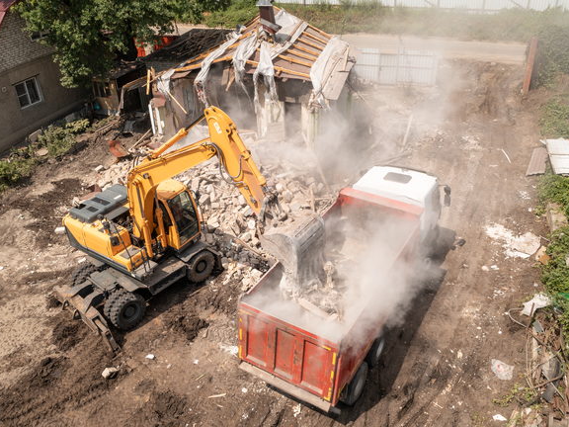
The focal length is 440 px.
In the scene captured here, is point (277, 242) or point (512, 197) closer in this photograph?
point (277, 242)

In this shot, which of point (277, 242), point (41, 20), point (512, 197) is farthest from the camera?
point (41, 20)

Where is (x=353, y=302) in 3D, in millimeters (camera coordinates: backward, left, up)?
(-8872, -1395, -1815)

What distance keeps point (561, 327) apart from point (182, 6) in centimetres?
1798

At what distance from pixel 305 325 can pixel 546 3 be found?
29.6 metres

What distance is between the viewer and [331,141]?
16670mm

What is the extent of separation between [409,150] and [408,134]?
1013mm

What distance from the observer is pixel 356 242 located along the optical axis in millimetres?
10677

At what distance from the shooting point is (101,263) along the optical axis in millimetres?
10710

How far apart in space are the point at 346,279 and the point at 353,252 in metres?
1.19

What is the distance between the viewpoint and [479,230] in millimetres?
12907

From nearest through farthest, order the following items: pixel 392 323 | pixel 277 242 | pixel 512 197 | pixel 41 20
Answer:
pixel 277 242, pixel 392 323, pixel 512 197, pixel 41 20

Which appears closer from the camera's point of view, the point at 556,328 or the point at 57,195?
the point at 556,328

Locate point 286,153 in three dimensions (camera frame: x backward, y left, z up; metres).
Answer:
(-15.56, -0.09, 2.12)

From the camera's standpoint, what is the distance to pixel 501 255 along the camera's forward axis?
11.9 meters

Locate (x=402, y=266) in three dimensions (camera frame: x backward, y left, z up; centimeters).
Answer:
(-921, -249, -112)

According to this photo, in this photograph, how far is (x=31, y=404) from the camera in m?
8.48

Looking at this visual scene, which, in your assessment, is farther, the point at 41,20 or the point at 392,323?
the point at 41,20

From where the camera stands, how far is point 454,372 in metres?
8.81

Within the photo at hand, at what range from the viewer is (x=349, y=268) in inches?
381

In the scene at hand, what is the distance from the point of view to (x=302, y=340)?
7.16 meters

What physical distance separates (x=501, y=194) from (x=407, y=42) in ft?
52.3

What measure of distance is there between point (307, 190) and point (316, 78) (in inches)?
166
